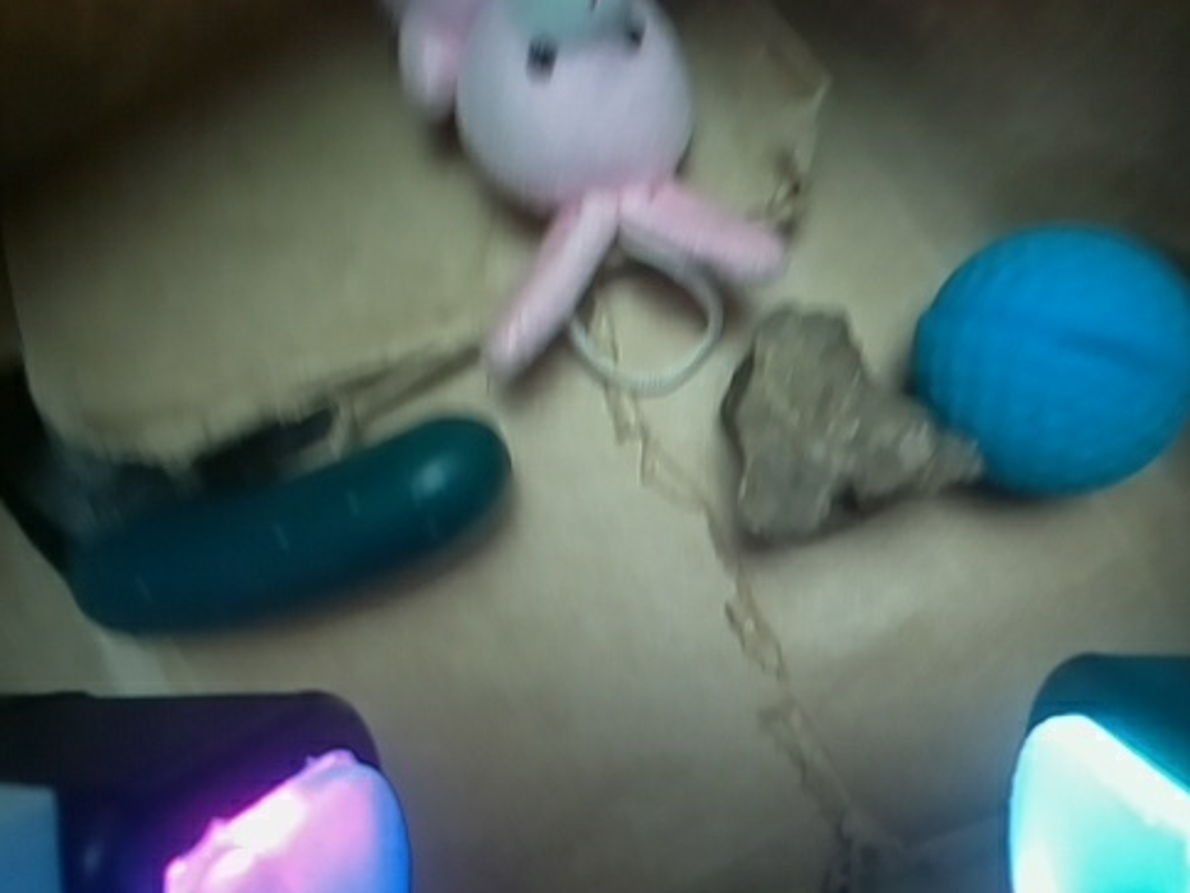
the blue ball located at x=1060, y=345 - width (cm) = 3.6
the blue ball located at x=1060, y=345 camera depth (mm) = 105
